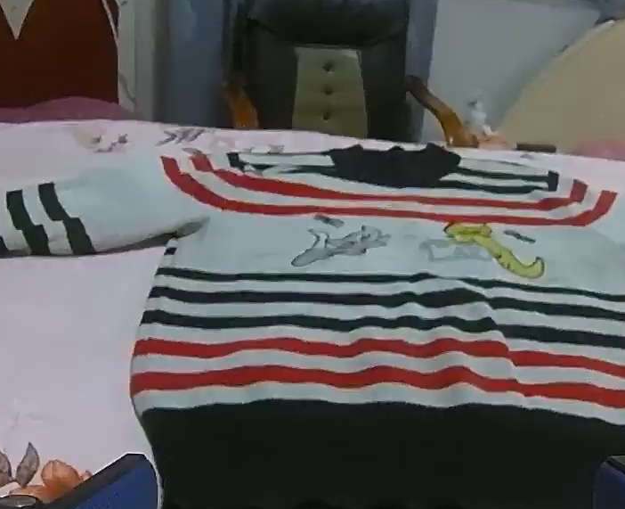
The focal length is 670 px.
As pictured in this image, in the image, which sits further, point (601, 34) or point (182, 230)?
point (601, 34)

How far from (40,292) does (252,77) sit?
129.3cm

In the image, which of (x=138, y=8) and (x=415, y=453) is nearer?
(x=415, y=453)

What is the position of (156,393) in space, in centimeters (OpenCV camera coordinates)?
(-10.0, 8.6, 40.8)

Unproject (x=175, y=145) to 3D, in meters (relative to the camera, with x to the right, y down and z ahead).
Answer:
(-0.166, -0.132, 0.792)

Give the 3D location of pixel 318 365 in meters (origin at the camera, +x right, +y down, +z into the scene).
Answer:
(0.003, 0.073, 0.438)

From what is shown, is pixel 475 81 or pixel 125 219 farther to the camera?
pixel 475 81

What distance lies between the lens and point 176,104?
1.912 meters

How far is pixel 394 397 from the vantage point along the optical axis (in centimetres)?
41.0

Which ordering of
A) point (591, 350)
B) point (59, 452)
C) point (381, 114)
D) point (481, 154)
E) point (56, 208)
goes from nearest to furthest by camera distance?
point (59, 452) → point (591, 350) → point (56, 208) → point (481, 154) → point (381, 114)

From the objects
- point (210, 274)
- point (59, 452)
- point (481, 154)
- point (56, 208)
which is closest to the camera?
point (59, 452)

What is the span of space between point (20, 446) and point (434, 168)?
1.815 ft

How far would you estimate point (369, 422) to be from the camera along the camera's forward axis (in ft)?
1.282

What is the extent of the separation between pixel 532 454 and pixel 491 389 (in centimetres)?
5.9

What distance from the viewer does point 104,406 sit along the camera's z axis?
0.400m

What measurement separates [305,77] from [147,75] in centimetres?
55.9

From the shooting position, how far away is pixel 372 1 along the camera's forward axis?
168.6 centimetres

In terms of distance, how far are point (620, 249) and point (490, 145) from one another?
4.530ft

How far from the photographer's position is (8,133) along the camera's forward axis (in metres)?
0.818

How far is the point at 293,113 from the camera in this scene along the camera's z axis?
1.714 meters

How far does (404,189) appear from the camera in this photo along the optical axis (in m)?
0.710

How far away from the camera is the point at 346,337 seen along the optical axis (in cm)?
46.8

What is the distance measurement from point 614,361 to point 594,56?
171.4 centimetres
